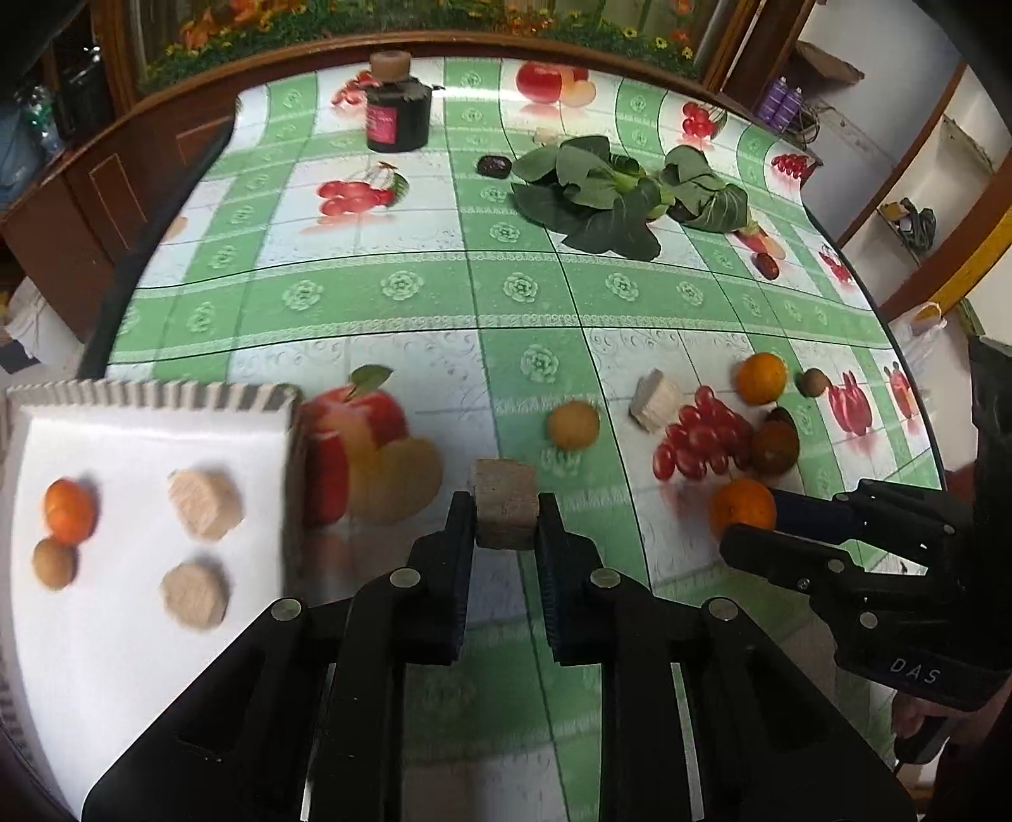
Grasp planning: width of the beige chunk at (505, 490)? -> Width-wise, the beige chunk at (505, 490) comes in at 1.8 cm.
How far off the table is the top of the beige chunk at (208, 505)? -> Measured up from the table, the highest point of the beige chunk at (208, 505) is at 2.6 cm.
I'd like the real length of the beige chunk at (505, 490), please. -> In the real world, the longest dimension of the beige chunk at (505, 490) is about 2.7 cm.
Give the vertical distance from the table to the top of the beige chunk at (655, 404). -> The top of the beige chunk at (655, 404) is 2.6 cm above the table.
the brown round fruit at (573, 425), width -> The span of the brown round fruit at (573, 425) from edge to edge is 2.3 cm.
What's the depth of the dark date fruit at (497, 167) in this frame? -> In this image, the depth of the dark date fruit at (497, 167) is roughly 26.0 cm.
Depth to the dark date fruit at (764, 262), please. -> From where the picture was taken, the dark date fruit at (764, 262) is about 28.2 cm away.
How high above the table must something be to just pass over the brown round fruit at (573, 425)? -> Measured up from the table, the highest point of the brown round fruit at (573, 425) is at 2.0 cm.
